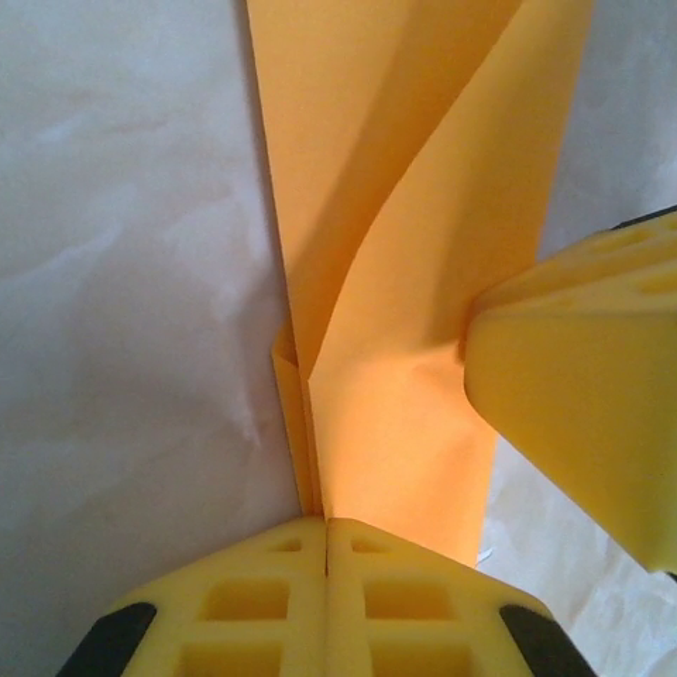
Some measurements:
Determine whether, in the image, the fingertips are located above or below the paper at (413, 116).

Below.

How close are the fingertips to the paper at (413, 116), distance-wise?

About 72 millimeters.

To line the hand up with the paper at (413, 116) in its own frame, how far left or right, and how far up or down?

14 millimeters right, 66 millimeters up.

